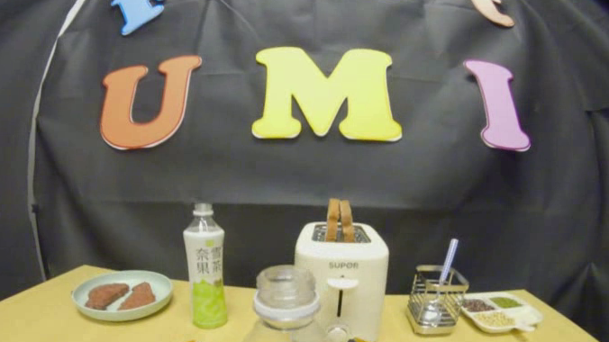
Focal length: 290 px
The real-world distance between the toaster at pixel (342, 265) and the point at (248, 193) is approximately 13.4 inches.
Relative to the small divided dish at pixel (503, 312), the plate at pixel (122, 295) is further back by 2.5 inches.
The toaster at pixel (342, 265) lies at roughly 14.2 inches from the camera.
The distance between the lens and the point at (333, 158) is 25.5 inches.
